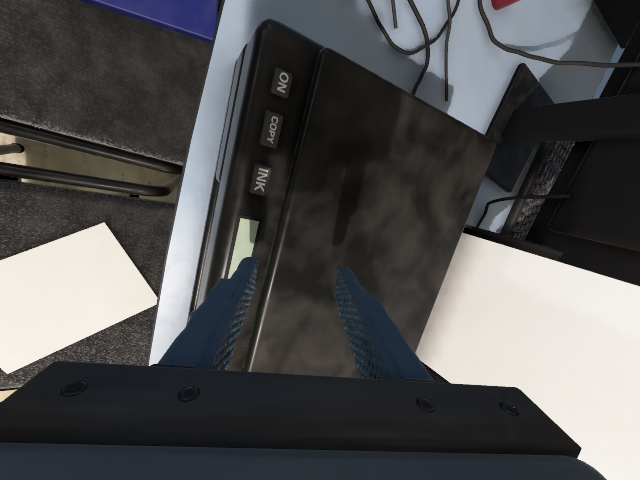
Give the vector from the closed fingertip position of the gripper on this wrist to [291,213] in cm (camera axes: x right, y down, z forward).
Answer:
(-0.6, -5.1, 1.9)

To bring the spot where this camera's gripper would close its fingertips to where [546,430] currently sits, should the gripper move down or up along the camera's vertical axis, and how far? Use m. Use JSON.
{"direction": "down", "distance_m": 0.019}

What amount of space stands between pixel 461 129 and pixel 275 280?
0.242 m

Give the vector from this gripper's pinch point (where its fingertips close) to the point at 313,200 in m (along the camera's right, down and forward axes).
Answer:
(0.012, -0.063, 0.024)

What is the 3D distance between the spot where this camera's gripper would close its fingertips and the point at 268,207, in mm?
69

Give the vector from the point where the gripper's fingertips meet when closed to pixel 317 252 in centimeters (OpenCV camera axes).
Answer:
(1.6, -1.7, 4.2)

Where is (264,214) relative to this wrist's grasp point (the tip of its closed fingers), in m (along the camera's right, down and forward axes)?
(-0.031, -0.051, 0.028)

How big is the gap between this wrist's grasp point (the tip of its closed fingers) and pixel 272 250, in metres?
0.042

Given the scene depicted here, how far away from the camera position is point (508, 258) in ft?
1.101

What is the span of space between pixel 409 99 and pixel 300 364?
0.914ft

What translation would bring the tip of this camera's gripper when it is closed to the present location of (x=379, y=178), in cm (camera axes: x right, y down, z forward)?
(7.4, -8.7, 4.6)

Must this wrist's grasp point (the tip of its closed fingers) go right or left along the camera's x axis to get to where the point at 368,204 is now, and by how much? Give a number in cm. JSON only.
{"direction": "right", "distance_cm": 6.4}

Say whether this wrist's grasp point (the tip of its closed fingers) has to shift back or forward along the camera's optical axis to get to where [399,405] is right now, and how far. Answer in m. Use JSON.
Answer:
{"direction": "back", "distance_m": 0.138}

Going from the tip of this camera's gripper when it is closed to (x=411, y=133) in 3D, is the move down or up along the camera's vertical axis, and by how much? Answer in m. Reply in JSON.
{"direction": "up", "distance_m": 0.129}

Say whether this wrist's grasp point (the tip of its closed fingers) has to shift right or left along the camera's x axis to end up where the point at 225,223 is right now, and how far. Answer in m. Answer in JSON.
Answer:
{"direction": "left", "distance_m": 0.062}

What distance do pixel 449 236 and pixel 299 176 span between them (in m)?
0.203

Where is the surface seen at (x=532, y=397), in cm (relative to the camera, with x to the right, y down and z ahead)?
(24.5, 18.2, 30.8)

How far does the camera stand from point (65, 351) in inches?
22.67

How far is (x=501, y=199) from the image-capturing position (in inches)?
19.13

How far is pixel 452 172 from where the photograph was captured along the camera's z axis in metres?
0.289
